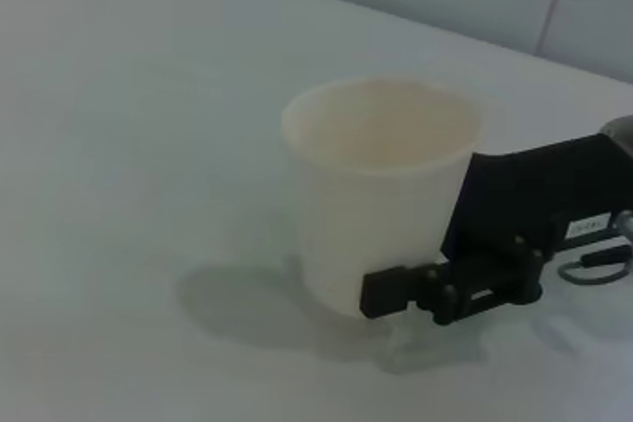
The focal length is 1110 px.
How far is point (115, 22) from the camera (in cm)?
75.1
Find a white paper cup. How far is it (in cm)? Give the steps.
Location: (382, 147)
Edges: (295, 207), (460, 184)
Span in pixels = √((460 - 295)² + (207 - 184)²) = 167 px
True span ≈ 6.4 cm
Depth = focal length × true span / span in pixels = 1110 × 6.4 / 167 = 42.5 cm
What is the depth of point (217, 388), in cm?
42.0
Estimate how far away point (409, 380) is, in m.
0.450
